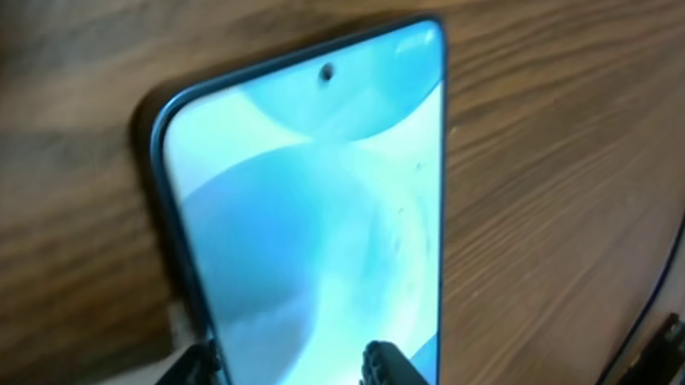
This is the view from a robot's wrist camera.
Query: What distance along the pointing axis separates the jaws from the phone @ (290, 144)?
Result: Roughly 0.7 inches ahead of the tips.
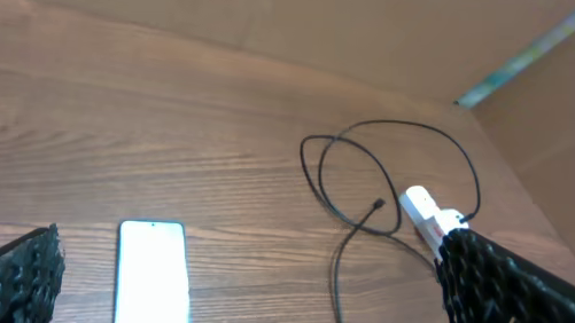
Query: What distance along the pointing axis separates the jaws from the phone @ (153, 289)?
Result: Roughly 7.9 inches ahead of the tips.
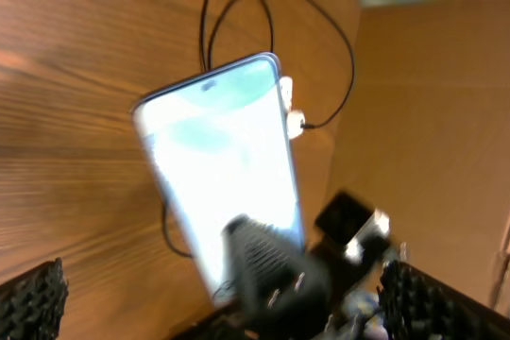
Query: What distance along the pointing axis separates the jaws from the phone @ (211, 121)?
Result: Roughly 3.0 inches ahead of the tips.
